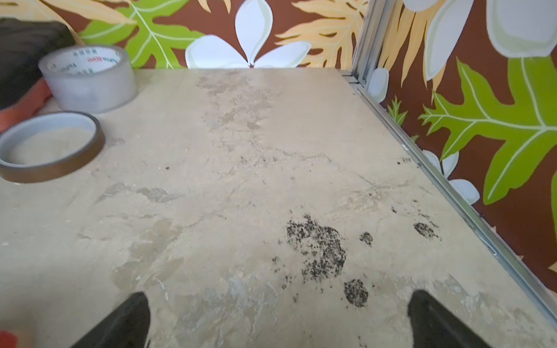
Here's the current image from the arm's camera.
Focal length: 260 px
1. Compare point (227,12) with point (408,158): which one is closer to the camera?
point (408,158)
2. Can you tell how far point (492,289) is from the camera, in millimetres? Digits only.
215
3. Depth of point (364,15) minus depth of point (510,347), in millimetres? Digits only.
281
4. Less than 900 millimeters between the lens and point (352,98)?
yep
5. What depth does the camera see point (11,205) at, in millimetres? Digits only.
222
